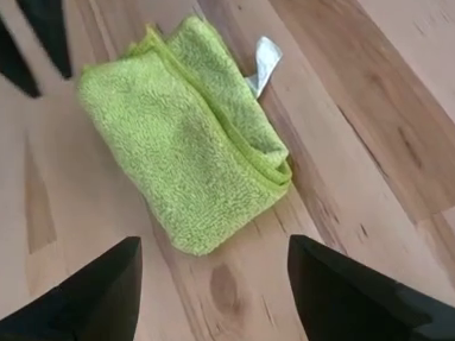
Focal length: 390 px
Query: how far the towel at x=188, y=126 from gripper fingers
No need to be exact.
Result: ~13 cm.
